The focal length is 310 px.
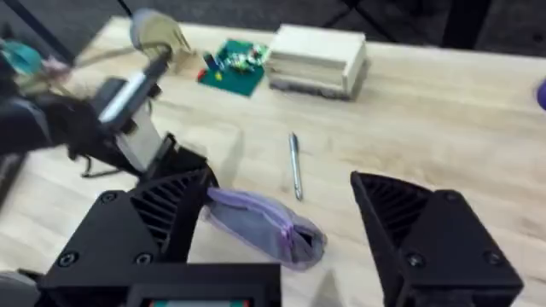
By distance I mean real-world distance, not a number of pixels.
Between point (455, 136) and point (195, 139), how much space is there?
0.517 metres

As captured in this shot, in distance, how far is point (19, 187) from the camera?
74.7 centimetres

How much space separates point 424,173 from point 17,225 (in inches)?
33.49

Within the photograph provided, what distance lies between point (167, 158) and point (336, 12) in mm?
1954

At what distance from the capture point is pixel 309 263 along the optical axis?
50.3cm

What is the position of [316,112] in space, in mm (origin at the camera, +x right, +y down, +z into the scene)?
(84, -75, 654)

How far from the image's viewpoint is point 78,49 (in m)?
2.691

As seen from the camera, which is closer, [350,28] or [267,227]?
[267,227]

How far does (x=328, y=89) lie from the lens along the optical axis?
63.3cm

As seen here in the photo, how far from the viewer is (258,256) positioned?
0.533 metres

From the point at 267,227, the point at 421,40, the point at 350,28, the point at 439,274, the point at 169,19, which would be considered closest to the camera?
the point at 439,274

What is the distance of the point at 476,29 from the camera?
1423 mm

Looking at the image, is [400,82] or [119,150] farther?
[400,82]

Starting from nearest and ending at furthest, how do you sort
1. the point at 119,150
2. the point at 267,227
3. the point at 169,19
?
the point at 119,150 → the point at 267,227 → the point at 169,19

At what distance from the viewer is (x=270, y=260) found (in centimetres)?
52.3

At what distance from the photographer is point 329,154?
1.961 ft

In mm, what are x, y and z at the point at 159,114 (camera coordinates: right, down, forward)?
(-284, -84, 760)

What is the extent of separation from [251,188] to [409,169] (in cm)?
28.9

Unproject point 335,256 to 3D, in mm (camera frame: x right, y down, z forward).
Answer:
(95, 174, 505)

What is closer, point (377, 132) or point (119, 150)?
point (119, 150)

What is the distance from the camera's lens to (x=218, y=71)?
30.79 inches

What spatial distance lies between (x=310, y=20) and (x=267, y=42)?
1483 millimetres

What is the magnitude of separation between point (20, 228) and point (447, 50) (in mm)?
999
